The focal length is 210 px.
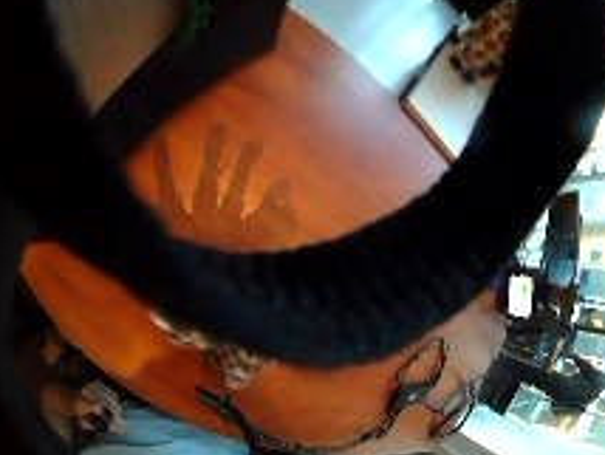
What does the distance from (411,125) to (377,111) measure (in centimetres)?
7.1

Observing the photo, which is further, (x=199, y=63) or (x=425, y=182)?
(x=425, y=182)

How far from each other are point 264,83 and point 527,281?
2.186 feet

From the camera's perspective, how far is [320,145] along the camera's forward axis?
0.261 meters

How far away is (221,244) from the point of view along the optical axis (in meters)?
0.231

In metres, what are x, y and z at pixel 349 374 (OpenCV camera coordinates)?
(0.063, 0.224, 0.278)

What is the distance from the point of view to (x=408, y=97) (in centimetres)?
28.5

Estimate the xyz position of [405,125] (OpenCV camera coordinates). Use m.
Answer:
(0.165, -0.168, 0.300)

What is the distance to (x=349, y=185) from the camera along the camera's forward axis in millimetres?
272

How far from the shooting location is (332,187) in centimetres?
26.5

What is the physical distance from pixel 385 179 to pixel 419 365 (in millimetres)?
352

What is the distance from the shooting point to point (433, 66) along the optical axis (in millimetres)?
302

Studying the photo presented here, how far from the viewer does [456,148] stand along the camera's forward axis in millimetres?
313

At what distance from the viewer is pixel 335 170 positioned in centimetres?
26.7

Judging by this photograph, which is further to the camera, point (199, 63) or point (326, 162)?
point (326, 162)

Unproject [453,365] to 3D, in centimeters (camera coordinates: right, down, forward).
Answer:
(32.9, 32.6, 35.4)

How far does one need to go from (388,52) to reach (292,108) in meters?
0.243

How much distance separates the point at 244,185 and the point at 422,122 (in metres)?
0.304

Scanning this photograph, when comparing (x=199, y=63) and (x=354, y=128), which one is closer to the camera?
(x=199, y=63)

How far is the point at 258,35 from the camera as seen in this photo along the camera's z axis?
0.201 m

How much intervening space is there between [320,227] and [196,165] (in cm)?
16.1
